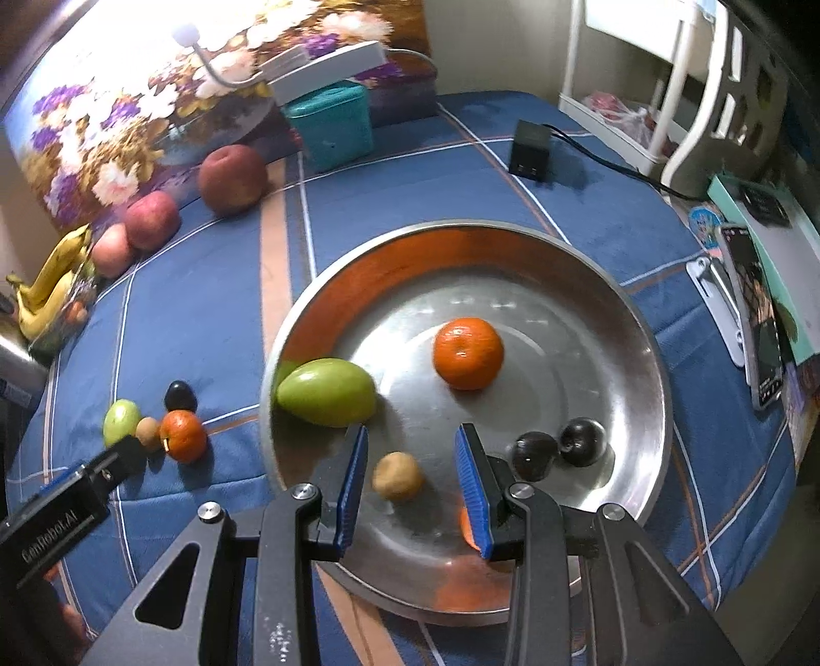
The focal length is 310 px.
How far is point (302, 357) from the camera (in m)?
0.177
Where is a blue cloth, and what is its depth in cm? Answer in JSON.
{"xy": [183, 315], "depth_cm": 22.7}
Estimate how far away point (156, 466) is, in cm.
17.5
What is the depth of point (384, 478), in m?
0.148
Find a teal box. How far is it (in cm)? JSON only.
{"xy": [331, 119], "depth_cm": 23.4}
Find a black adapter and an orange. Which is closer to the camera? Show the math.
Black adapter: pixel (531, 144), depth ≈ 22.4 cm
Orange: pixel (468, 350), depth ≈ 15.6 cm
Compare the depths: 15.6 < 22.4
Answer: orange
